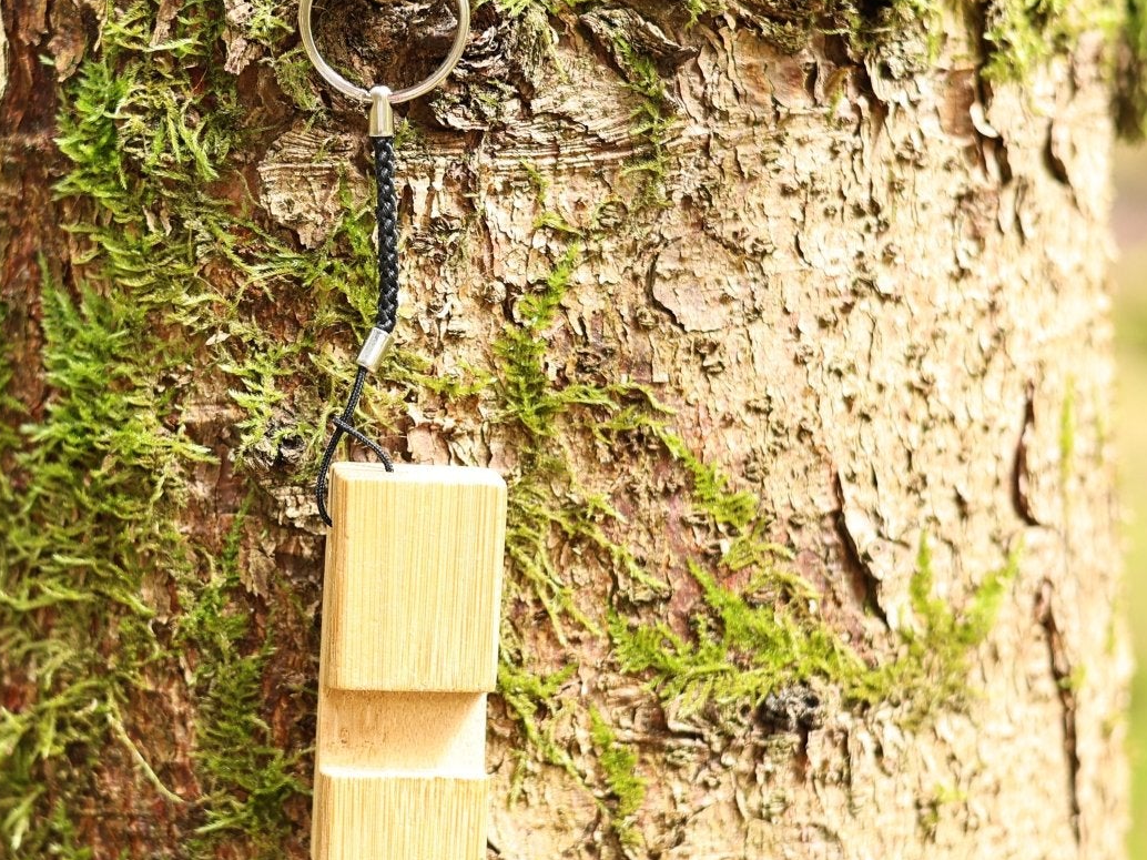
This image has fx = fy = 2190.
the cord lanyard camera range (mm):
355
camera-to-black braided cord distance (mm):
357
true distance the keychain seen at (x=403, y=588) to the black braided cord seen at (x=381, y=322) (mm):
43
